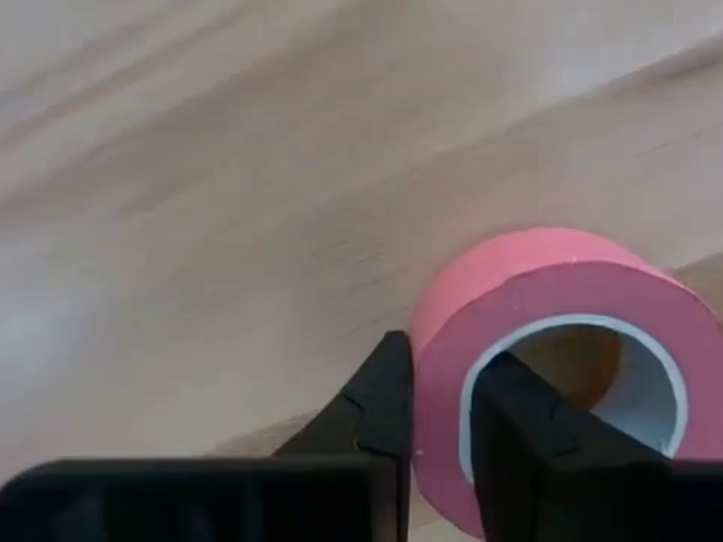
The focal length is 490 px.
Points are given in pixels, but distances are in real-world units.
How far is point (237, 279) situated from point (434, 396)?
1.87 inches

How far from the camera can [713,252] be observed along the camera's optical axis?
4.01 inches

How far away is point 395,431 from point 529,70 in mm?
71

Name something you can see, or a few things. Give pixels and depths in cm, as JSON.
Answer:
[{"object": "pink tape roll", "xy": [582, 362], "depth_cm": 10.7}]

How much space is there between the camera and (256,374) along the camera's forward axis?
0.110m

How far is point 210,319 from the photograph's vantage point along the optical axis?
10.6cm

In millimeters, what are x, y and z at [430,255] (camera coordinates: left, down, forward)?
(-14, -3, 102)

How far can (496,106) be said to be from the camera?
0.093 meters

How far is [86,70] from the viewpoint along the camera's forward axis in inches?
3.58

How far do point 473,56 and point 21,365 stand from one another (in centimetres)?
11.4

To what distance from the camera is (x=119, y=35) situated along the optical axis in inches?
3.51

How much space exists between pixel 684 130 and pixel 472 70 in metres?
0.045

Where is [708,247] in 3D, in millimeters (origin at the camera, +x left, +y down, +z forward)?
(-76, -5, 102)

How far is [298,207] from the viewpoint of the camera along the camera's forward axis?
9.9cm

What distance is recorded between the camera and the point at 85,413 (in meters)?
0.113
